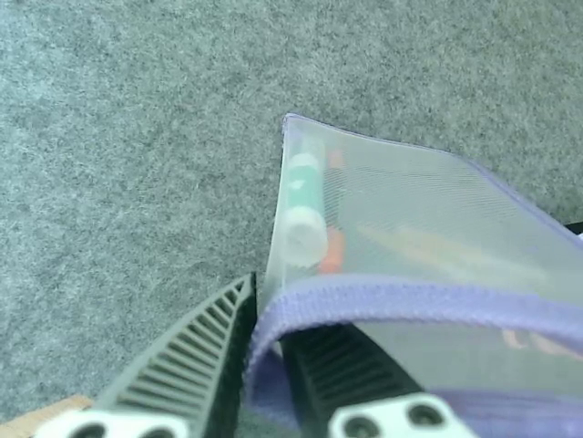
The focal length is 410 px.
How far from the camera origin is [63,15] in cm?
24.2

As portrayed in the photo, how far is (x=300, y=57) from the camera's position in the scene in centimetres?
28.5

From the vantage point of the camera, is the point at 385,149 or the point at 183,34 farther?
the point at 385,149

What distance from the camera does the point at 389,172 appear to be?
10.79 inches

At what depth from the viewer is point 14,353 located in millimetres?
229

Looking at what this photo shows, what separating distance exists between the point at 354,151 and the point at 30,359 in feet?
0.75

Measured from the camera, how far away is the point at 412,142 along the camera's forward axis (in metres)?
0.31

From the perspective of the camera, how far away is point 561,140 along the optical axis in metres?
0.35

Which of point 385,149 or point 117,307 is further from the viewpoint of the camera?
point 385,149

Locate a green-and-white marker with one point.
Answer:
(302, 195)

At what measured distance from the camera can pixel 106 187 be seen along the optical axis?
24.6 centimetres

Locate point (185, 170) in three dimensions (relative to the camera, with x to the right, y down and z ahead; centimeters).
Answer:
(-6.6, -3.1, 26.0)

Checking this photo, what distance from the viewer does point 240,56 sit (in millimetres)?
272

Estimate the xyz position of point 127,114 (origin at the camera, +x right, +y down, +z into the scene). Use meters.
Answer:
(-0.099, -0.063, 0.251)

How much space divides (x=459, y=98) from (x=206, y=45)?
196 mm

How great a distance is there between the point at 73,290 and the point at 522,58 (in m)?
0.38

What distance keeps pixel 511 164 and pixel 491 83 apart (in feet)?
0.22
